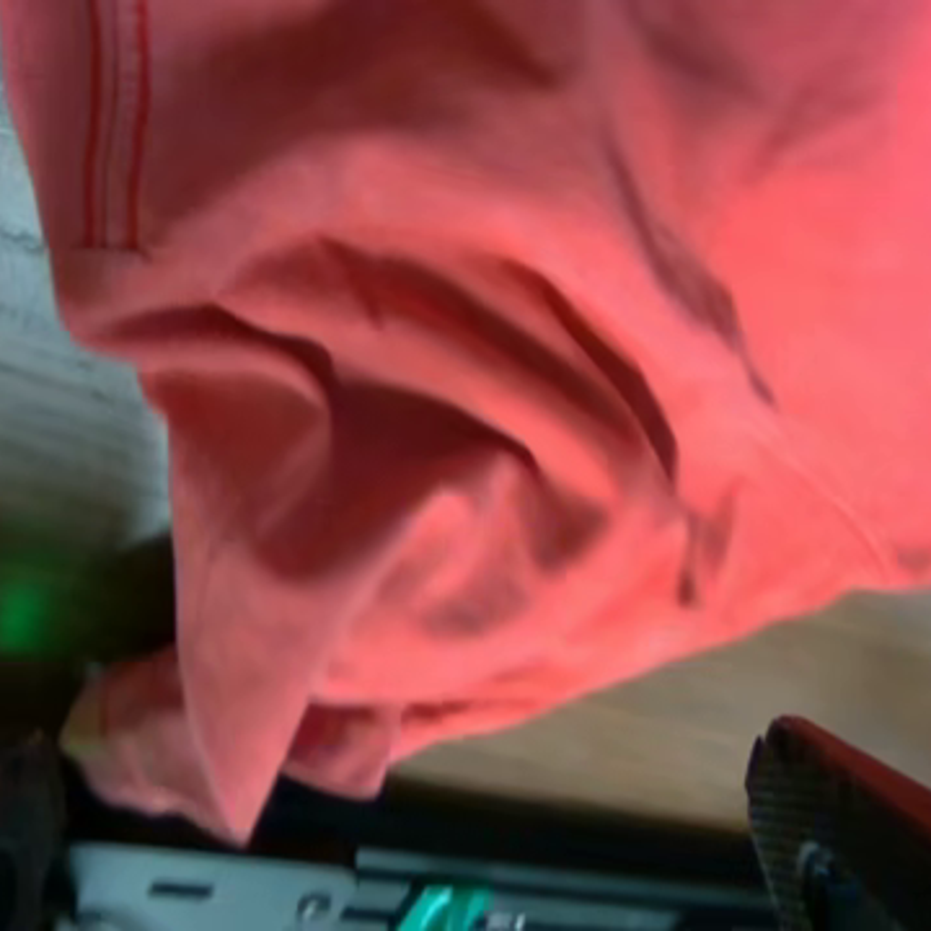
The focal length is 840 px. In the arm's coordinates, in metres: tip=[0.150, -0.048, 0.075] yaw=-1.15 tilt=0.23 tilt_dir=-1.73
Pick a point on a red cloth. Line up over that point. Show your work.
Red cloth: pixel (663, 319)
Where the gripper would land: (336, 476)
Offset right in the image ≈ 0.067 m
Offset up in the image ≈ 0.016 m
Image right, in the arm's axes = (cos(yaw), sin(yaw)) = (cos(-1.15), sin(-1.15)) = (0.408, -0.913)
Image up, in the arm's axes = (-sin(yaw), cos(yaw)) = (0.913, 0.408)
Move = offset right × image right + offset up × image up = 0.067 × (0.408, -0.913) + 0.016 × (0.913, 0.408) = (0.042, -0.055) m
Target = tip + move = (0.150, -0.048) + (0.042, -0.055) = (0.192, -0.103) m
Length of the move = √(0.042² + (-0.055)²) = 0.069 m
Already lined up (within 0.02 m)? 0.069 ≥ 0.02, so no
